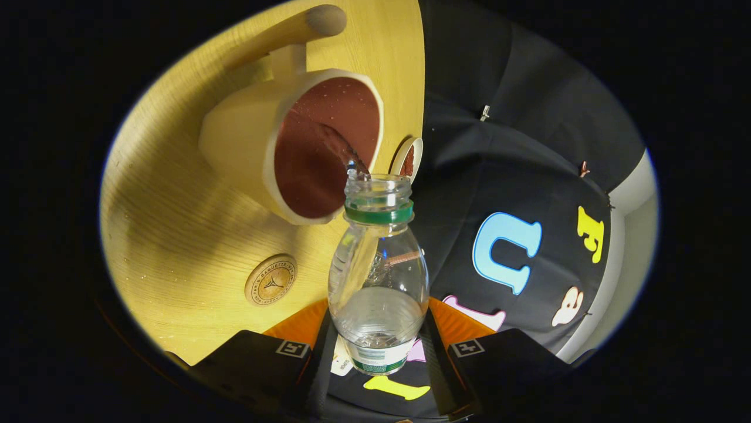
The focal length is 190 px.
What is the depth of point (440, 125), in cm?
76.5
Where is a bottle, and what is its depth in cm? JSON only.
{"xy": [379, 271], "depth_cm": 8.9}
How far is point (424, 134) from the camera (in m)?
0.779
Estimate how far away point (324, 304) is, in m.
0.122
